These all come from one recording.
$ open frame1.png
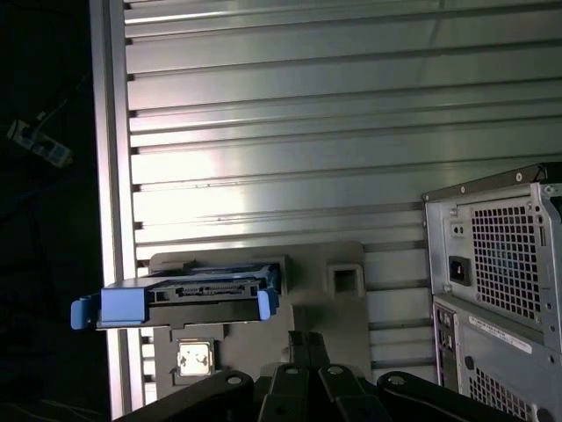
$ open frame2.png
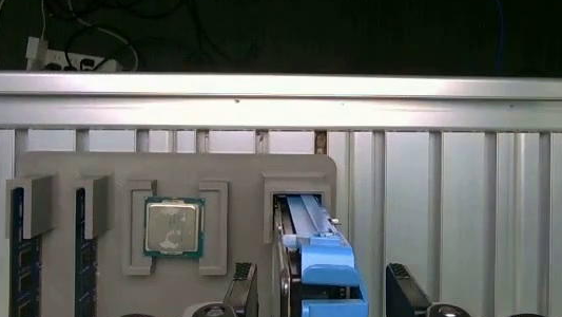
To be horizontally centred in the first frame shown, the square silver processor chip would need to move right.
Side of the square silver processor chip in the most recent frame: left.
